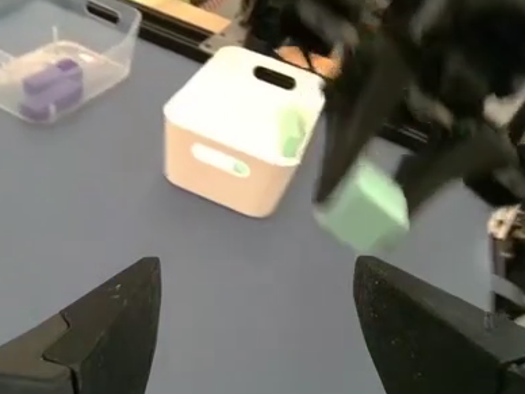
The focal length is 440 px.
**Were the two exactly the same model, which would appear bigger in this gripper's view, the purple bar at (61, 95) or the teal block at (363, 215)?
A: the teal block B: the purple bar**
A

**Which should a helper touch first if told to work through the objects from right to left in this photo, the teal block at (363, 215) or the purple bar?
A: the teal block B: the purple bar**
A

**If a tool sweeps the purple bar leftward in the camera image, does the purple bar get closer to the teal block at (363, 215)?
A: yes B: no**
B

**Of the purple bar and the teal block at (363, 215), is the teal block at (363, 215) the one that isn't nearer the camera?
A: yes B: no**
B

